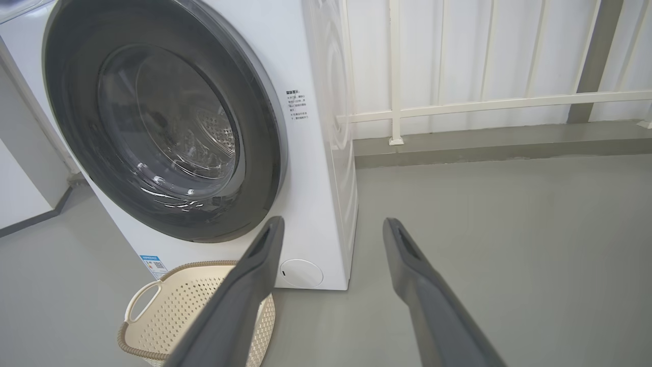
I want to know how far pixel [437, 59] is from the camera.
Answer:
100.9 centimetres
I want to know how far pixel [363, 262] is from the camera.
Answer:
66.8 centimetres
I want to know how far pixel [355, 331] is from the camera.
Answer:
50.8 centimetres
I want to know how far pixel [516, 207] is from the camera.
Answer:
76.5 centimetres
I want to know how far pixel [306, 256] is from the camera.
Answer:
54.3 centimetres
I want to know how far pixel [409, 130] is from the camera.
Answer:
118.8 centimetres
